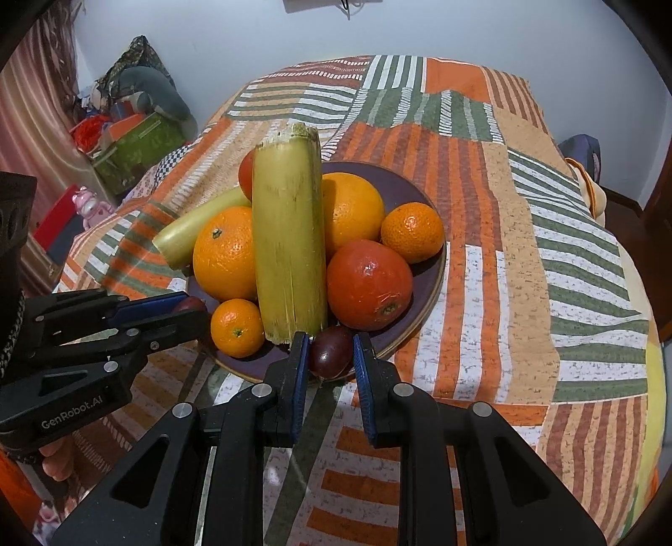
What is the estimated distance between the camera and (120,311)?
0.117 meters

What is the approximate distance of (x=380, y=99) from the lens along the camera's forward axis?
12.16 inches

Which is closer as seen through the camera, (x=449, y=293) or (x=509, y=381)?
(x=509, y=381)

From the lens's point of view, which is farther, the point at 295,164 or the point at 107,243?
the point at 107,243

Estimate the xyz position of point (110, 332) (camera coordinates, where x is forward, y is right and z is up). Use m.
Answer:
(0.094, -0.109, -0.027)

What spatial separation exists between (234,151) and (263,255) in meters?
0.266

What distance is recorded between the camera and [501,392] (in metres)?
0.104

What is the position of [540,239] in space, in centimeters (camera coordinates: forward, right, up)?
(15.5, 17.1, 3.2)

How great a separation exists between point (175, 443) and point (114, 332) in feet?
0.265

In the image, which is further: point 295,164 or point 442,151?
point 442,151

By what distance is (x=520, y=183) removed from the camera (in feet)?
0.682

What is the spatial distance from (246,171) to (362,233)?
92mm

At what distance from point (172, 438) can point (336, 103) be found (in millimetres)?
415

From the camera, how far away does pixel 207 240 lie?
15.1 centimetres

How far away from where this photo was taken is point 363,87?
33.4 centimetres

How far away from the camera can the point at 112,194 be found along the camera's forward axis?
3.688ft

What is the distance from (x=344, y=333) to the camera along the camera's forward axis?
5.08 inches

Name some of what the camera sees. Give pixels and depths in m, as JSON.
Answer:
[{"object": "upright stalk", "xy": [289, 247], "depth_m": 0.117}]
